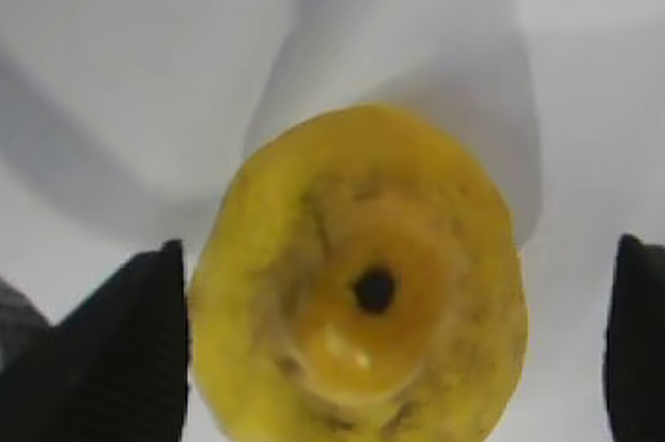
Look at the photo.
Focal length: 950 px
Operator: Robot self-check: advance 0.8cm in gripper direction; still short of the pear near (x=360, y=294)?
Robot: Yes
